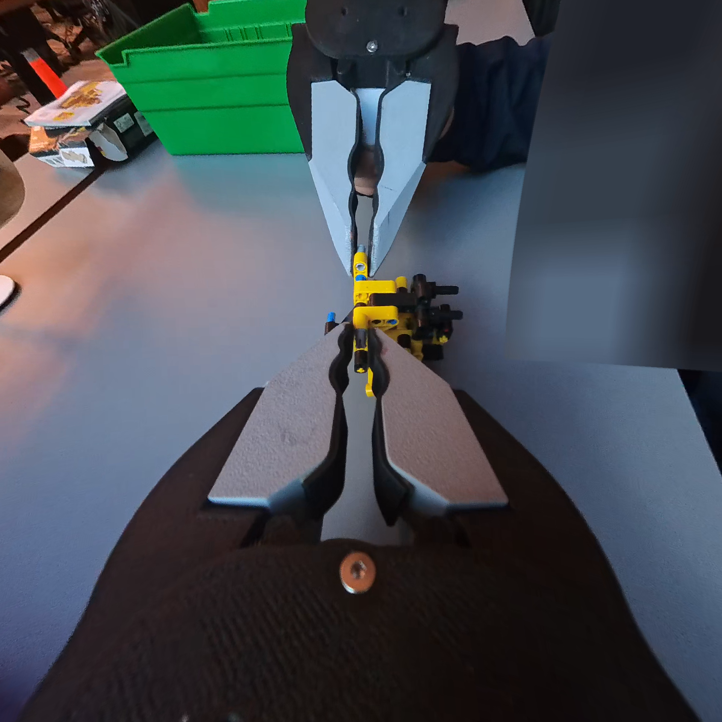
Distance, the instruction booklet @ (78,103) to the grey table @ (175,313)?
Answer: Best guess: 39.2 centimetres.
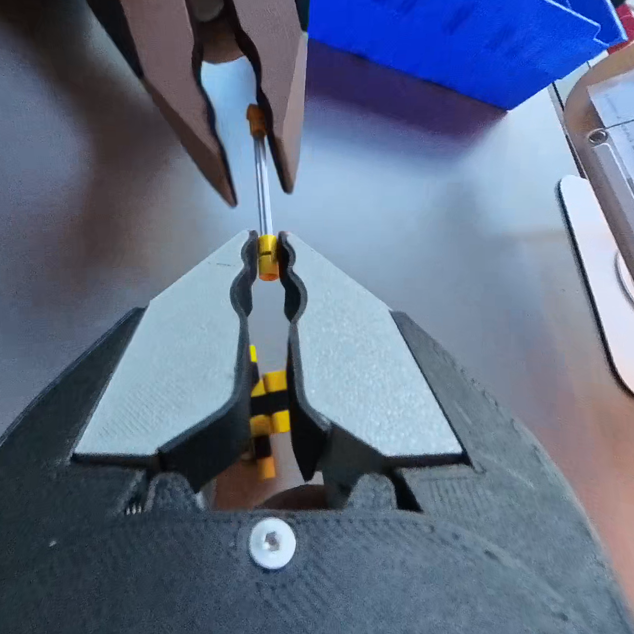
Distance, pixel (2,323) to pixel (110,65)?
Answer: Best guess: 18.3 centimetres.
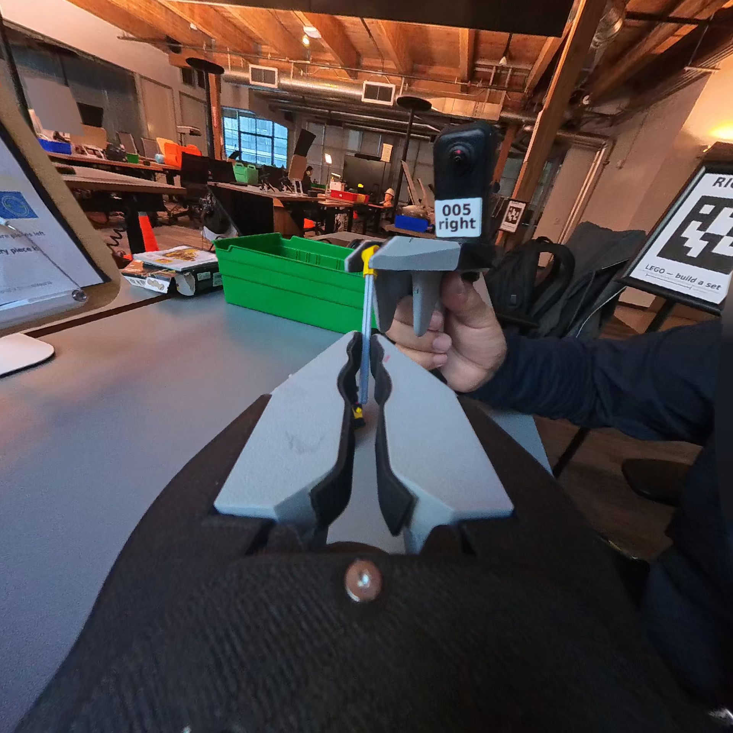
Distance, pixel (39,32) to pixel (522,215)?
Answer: Best guess: 670.4 centimetres.
